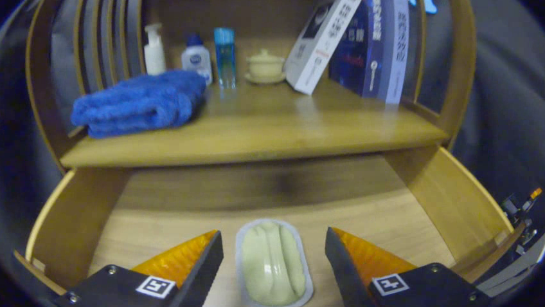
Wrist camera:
From where this photo was taken, how far away is the small lidded cup at (265,67) in centimeters? Round it. 37
Depth of the blue towel at (137,103) from the viewer in centimeters? Round it. 20
Please give distance of the small lidded cup at (265,67) from the countertop at (259,133). Give it in centimeters. Round it. 22
depth of the drawer at (272,215)
Give it in centimeters. Round it. 26
I'd like the distance from the camera to the pale green packet at (272,264). Give it in centimeters. Round it. 18
